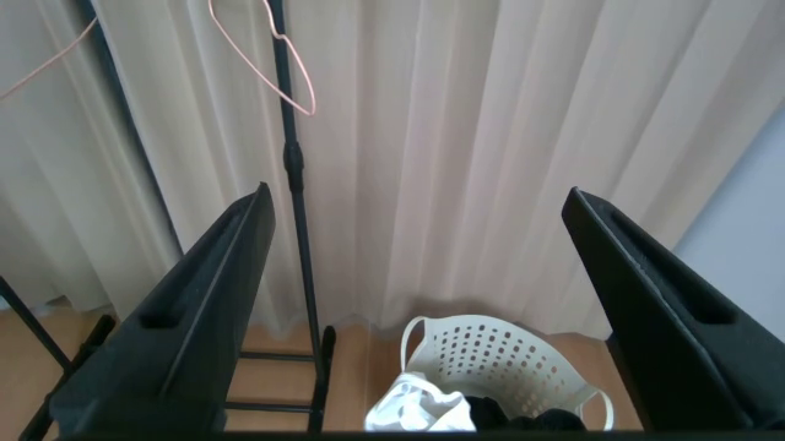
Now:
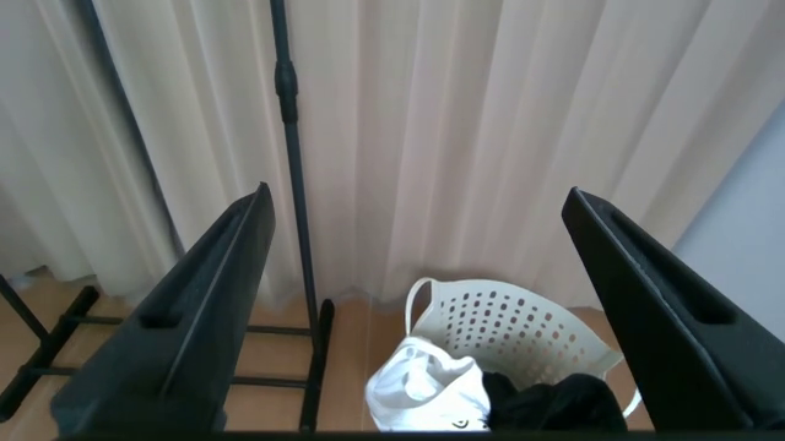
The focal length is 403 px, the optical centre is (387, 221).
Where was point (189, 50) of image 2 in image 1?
[204, 113]
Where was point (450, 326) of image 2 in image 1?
[443, 356]
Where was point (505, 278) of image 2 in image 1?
[495, 310]
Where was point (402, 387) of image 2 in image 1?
[398, 420]
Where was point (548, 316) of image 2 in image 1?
[532, 349]
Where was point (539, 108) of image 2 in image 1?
[521, 163]
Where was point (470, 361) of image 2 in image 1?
[459, 396]
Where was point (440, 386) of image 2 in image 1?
[432, 419]
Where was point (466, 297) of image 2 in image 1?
[457, 330]
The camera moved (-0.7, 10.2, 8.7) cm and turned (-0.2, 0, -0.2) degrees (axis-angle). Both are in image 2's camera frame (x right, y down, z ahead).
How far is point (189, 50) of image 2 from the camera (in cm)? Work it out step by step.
In image 1: (204, 113)
Lens distortion: small
Without the rotation = (204, 113) rotated by (0.2, 0, 0.2) degrees = (204, 111)
Disparity in y = 111 - 50 = 61 px
Pixels from centre = 111 - 221 = -110 px
Depth = (focal length * move down - pixels from centre * move ahead) / disparity = (403 * 10.2 - (-110) * 8.7) / 61 = (4110.6 - (-957)) / 61 = 5067.6 / 61 = 83.1 cm
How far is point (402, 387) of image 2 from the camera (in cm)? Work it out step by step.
In image 1: (398, 420)
Lens distortion: small
Without the rotation = (398, 420) rotated by (0.2, 0, 0.2) degrees = (397, 418)
Disparity in y = 418 - 387 = 31 px
Pixels from centre = 418 - 221 = 197 px
Depth = (focal length * move down - pixels from centre * move ahead) / disparity = (403 * 10.2 - 197 * 8.7) / 31 = (4110.6 - 1713.9) / 31 = 2396.7 / 31 = 77.3 cm
